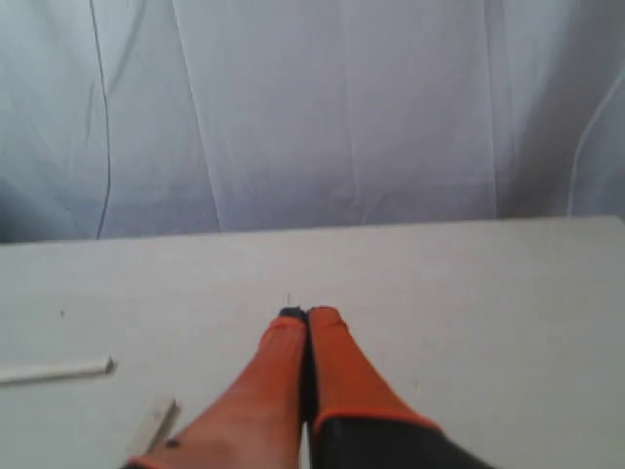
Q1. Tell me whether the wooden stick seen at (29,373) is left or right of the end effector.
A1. left

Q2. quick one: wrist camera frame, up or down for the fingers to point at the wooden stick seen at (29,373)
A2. down

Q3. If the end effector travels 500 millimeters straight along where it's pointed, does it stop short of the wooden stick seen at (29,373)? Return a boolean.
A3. false

